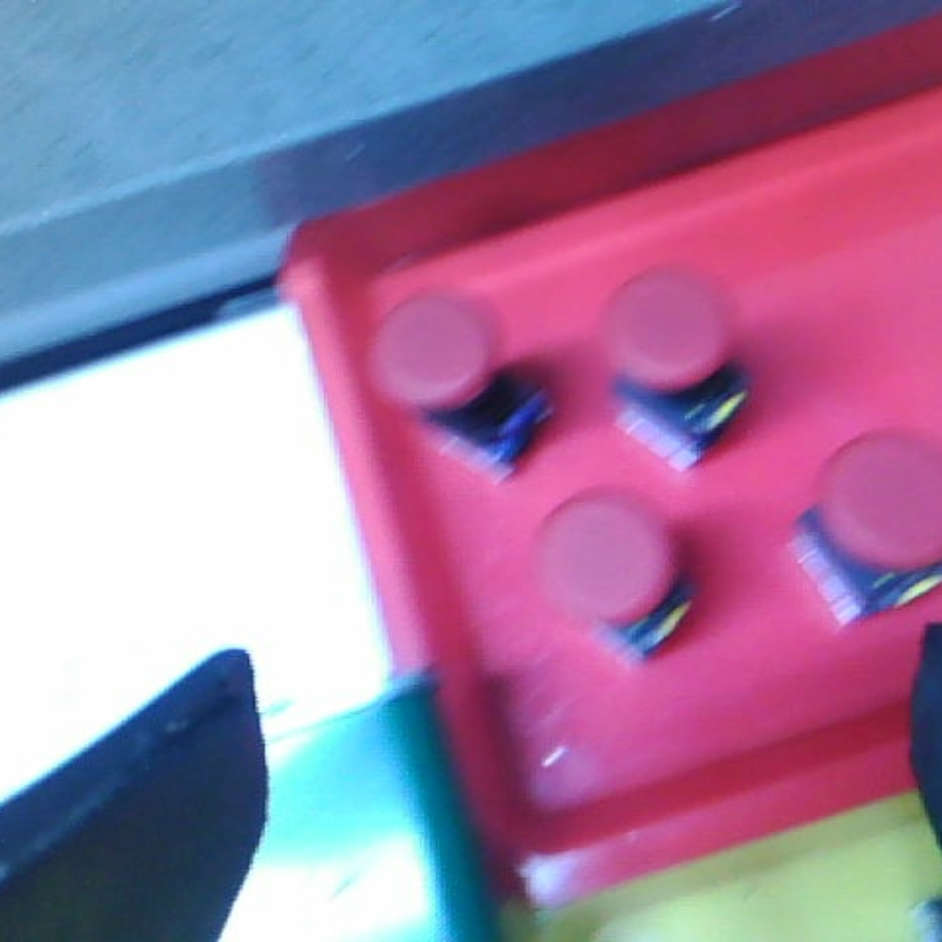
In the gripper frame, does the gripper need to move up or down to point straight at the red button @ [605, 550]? Down.
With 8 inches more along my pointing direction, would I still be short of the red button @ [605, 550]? Nope.
